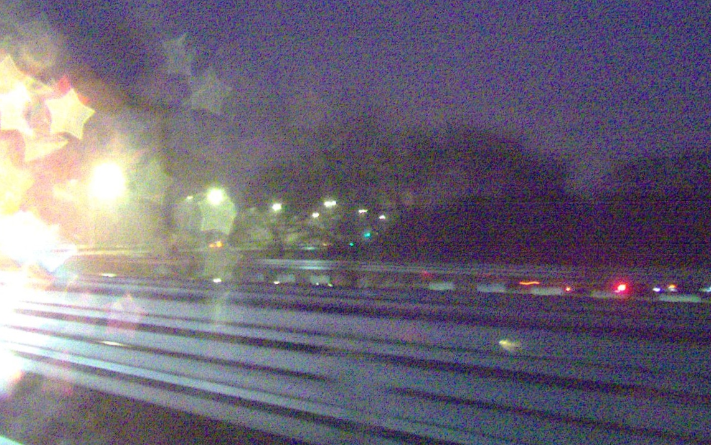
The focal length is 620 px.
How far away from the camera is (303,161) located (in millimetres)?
31137

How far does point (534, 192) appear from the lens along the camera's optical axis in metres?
32.5

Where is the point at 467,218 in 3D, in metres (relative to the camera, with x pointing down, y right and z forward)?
(-0.17, 5.52, 32.72)

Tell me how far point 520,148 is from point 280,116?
11.7 metres

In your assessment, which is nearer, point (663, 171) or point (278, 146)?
point (278, 146)

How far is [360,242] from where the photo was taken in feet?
102

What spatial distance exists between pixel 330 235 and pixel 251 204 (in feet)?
96.8

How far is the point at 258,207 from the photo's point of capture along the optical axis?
58.8 m

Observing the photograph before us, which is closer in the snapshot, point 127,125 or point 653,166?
point 127,125

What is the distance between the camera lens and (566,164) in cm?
3184

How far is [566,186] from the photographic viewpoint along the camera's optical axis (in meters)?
30.9

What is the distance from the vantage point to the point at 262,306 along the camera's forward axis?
1278 cm

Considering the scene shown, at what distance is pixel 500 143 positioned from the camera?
3161 cm

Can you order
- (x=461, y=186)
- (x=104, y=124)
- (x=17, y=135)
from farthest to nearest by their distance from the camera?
(x=461, y=186) → (x=104, y=124) → (x=17, y=135)

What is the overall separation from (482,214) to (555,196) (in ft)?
11.7

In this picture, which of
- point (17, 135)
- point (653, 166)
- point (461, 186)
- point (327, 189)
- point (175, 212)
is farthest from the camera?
point (653, 166)

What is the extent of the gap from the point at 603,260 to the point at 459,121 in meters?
19.5

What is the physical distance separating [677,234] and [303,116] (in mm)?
39757

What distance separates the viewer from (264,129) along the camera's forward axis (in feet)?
99.0

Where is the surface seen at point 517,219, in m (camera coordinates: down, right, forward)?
(-0.12, 7.14, 29.63)

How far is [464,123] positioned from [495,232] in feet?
19.1

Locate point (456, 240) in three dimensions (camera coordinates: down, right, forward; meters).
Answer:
(0.82, 4.54, 29.78)
